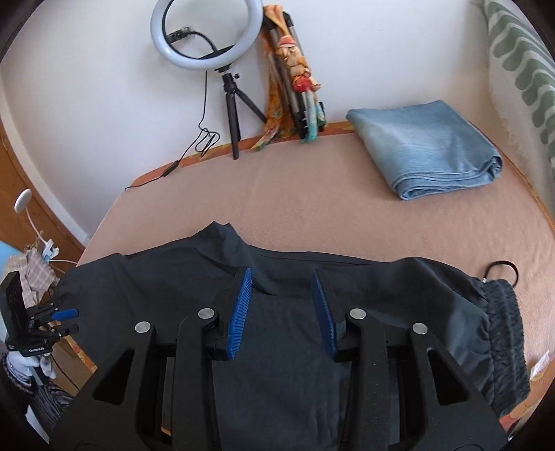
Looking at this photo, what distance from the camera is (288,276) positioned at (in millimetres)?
225

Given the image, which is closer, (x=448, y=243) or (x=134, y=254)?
(x=448, y=243)

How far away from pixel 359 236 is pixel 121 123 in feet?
2.592

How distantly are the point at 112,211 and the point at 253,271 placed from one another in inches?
25.34

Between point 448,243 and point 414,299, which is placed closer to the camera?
point 414,299

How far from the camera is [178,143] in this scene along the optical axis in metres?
0.593

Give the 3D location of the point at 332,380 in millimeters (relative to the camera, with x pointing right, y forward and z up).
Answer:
(47, 142, -140)

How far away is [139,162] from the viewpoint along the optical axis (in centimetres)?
66.2

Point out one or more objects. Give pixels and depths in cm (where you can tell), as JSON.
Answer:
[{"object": "tripod", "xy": [232, 110], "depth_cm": 44.2}, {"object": "tan blanket", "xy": [312, 205], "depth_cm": 31.0}, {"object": "black hair tie", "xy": [503, 269]}]

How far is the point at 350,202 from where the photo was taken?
0.293 meters

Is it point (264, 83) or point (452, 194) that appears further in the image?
point (264, 83)

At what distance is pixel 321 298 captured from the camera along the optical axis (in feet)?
0.286

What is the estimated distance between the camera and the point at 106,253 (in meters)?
0.399

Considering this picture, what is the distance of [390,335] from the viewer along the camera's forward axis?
64 millimetres

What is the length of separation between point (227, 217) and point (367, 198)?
220mm

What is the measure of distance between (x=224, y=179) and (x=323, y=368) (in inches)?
15.37

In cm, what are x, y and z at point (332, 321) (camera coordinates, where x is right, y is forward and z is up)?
(2.0, 7.1, -3.8)

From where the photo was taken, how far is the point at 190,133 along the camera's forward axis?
565 mm
